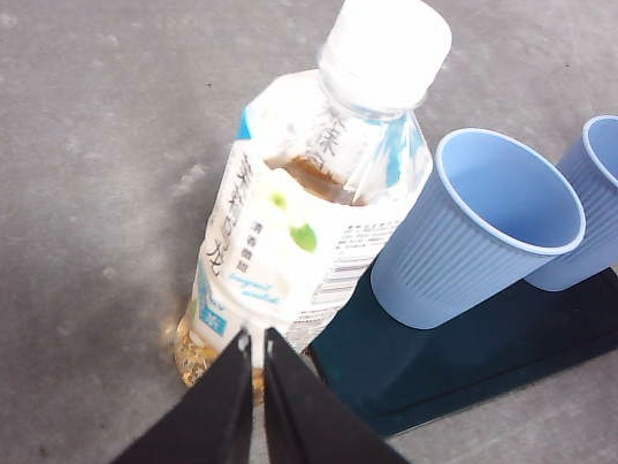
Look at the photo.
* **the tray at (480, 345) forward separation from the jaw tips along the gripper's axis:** 18.2 centimeters.
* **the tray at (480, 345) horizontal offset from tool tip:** 14.1 centimeters right.
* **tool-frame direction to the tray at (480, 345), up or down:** Down.
